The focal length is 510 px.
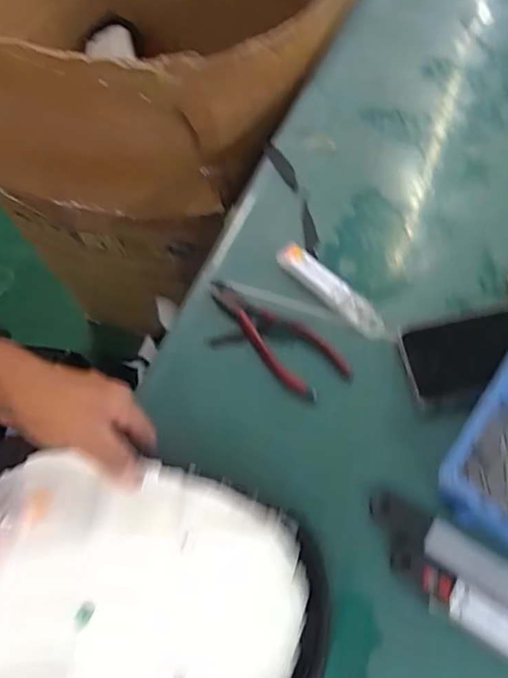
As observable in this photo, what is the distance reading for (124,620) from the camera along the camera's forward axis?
35.8 centimetres

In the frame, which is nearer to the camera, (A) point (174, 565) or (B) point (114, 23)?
(A) point (174, 565)

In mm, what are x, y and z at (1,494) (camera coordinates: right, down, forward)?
(-170, 103, 399)

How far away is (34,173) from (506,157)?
665 millimetres

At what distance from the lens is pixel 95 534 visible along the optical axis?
385 millimetres

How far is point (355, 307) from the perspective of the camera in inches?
19.12

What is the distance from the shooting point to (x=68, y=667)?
1.133 ft

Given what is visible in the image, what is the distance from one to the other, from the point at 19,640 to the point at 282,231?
40.3cm

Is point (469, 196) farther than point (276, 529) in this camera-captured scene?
Yes

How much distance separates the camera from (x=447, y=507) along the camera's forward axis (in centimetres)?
41.4

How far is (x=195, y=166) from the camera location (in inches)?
28.19

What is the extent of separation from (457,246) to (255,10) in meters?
0.843

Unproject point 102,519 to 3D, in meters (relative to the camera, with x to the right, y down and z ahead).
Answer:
(-0.099, 0.121, 0.388)

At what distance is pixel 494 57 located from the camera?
62.8cm

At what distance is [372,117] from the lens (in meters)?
0.608

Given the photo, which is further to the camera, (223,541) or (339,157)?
(339,157)

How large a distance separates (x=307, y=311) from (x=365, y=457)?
146 millimetres

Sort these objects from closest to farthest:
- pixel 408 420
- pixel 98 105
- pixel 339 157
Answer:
1. pixel 408 420
2. pixel 339 157
3. pixel 98 105

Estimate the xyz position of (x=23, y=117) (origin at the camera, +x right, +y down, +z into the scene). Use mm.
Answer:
(-306, -306, 727)

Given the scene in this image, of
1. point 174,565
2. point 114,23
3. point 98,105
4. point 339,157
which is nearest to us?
point 174,565

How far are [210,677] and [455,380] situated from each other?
0.282 meters

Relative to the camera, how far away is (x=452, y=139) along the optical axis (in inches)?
22.95

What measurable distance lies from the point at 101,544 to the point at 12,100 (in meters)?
0.606
